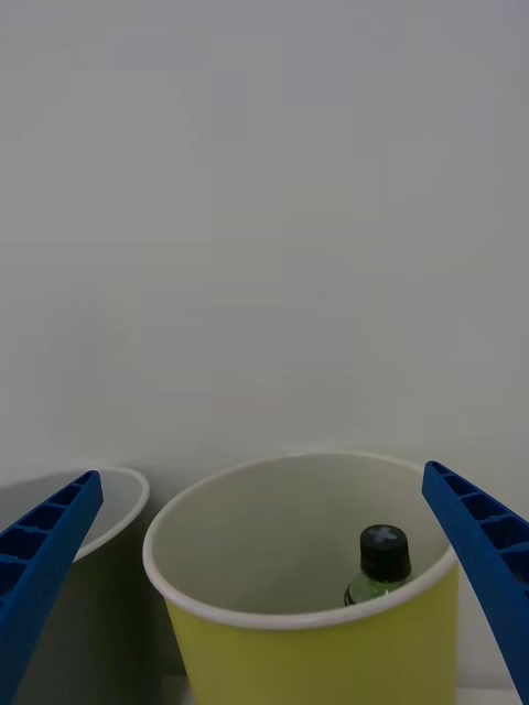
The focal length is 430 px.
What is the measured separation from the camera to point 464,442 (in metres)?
0.351

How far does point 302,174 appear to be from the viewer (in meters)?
0.339

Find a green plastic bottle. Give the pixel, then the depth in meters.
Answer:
[378, 573], 0.254 meters

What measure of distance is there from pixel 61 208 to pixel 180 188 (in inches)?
4.43

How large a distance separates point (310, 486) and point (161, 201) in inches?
10.73

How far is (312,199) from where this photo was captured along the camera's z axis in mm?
341

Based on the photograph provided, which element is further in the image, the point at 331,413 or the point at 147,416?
the point at 147,416

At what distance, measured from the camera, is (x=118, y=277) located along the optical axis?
38.0 cm

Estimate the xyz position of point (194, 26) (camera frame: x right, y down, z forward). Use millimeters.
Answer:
(-54, -256, 335)

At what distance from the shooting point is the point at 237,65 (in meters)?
0.334

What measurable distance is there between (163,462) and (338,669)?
0.799ft

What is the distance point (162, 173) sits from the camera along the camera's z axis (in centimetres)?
35.8

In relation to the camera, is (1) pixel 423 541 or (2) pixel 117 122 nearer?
(1) pixel 423 541

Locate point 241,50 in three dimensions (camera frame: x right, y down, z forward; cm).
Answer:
(-1.6, -23.5, 33.2)

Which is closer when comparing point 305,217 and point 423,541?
point 423,541

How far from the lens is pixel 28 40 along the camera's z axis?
1.181 ft

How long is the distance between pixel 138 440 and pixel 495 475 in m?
0.312

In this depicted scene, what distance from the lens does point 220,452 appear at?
0.391 m
